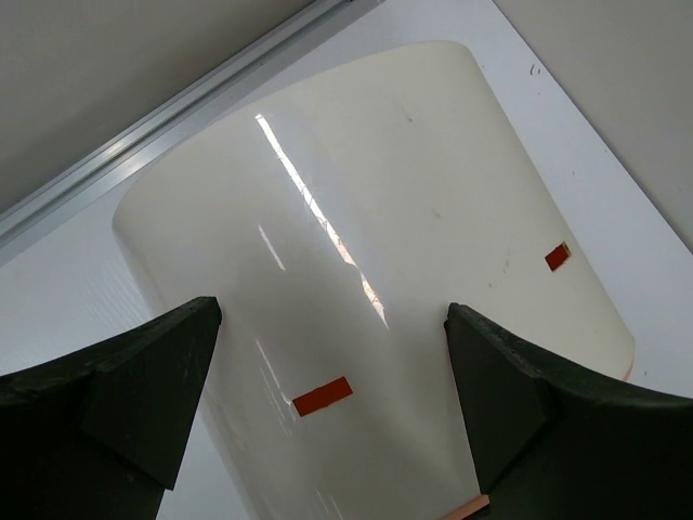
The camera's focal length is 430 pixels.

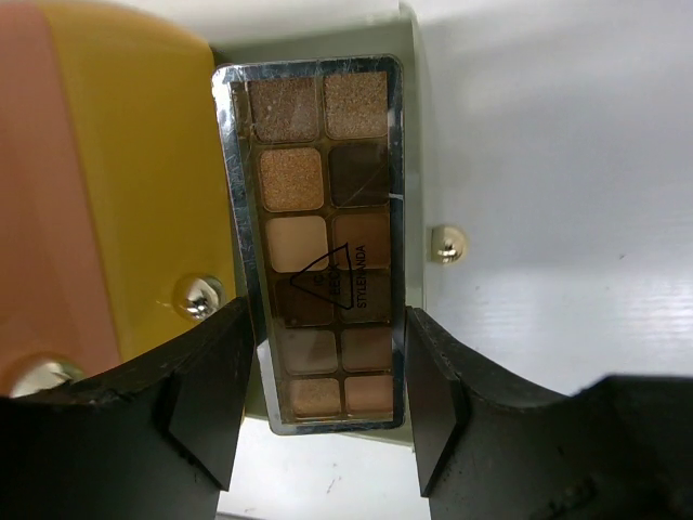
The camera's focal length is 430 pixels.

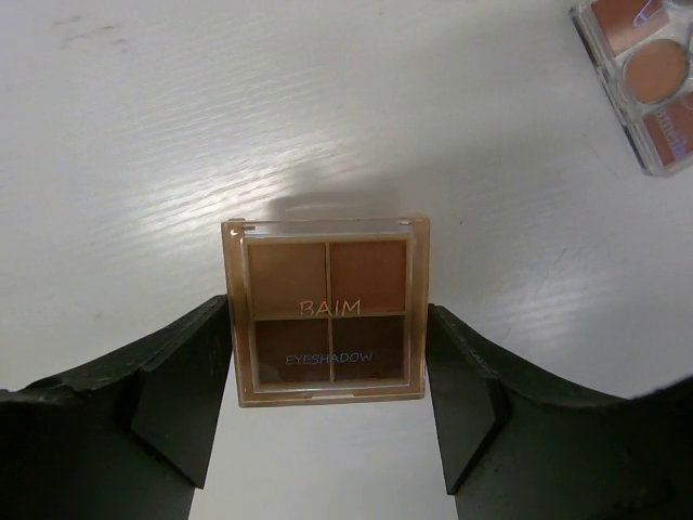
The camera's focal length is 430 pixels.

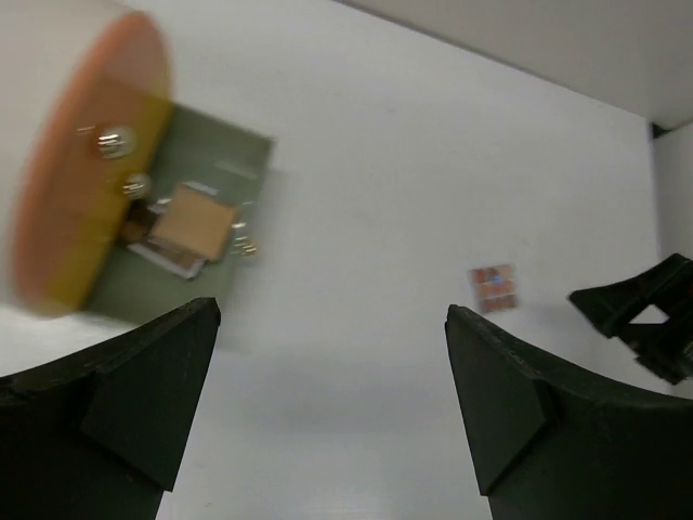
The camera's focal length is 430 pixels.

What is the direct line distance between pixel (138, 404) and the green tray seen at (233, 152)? 37.5 cm
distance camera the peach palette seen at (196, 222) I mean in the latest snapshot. 43.8 cm
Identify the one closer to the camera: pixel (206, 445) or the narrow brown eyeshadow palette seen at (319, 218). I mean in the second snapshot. pixel (206, 445)
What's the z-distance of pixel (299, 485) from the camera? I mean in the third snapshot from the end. 42.7 cm
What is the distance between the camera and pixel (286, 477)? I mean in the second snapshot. 42.9 cm
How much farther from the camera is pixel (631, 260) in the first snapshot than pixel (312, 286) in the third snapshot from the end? 33.3 cm
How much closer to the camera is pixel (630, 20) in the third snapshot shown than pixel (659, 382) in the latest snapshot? 54.3 cm
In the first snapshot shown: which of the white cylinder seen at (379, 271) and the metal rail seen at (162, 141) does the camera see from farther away the metal rail
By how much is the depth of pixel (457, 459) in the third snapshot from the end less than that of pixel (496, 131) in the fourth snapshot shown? 58.5 cm
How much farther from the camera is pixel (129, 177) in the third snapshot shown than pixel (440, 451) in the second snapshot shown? 8.1 cm
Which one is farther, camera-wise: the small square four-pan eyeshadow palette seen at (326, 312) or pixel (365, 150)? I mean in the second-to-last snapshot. pixel (365, 150)
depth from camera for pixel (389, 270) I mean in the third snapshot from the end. 13.8 cm
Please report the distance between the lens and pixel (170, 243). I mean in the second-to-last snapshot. 17.4 cm
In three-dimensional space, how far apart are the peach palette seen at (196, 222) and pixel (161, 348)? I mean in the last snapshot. 35.4 cm
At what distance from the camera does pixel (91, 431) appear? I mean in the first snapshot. 7.8 cm
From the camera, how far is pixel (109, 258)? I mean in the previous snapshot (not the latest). 17.9 cm
